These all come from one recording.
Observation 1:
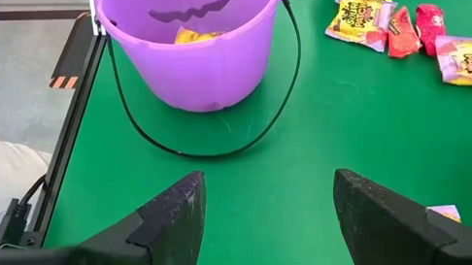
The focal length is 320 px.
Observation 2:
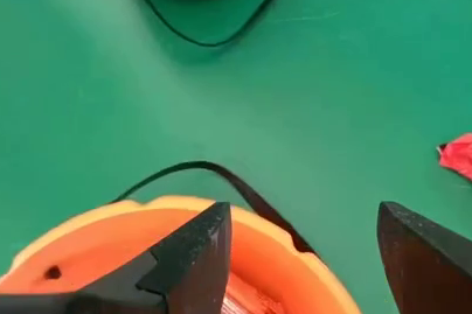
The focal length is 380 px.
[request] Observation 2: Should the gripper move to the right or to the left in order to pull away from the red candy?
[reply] left
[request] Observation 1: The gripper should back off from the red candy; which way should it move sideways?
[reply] left
